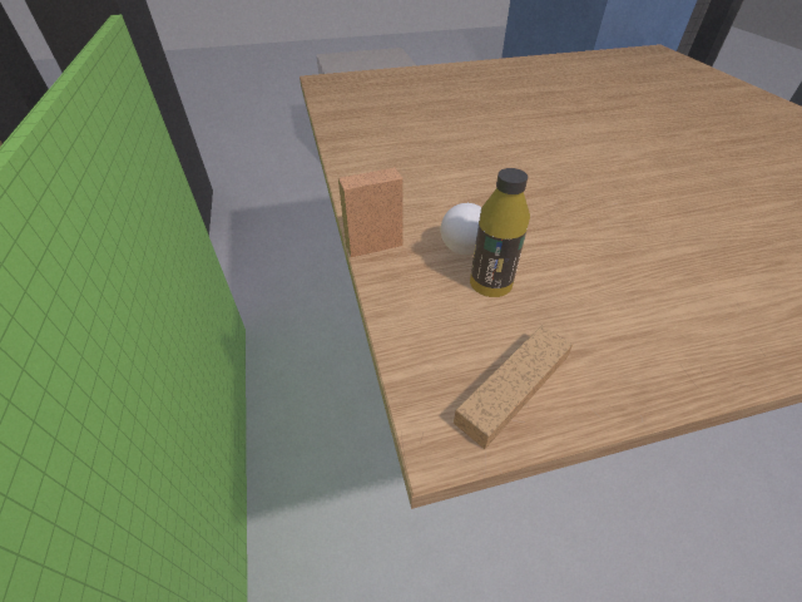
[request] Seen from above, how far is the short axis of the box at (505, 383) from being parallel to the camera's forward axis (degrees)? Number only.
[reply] 45
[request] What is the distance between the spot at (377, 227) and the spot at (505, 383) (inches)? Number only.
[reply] 10.3
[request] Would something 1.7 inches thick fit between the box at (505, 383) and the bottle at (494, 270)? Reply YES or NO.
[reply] YES.
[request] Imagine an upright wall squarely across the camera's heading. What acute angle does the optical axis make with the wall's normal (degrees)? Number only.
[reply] 46
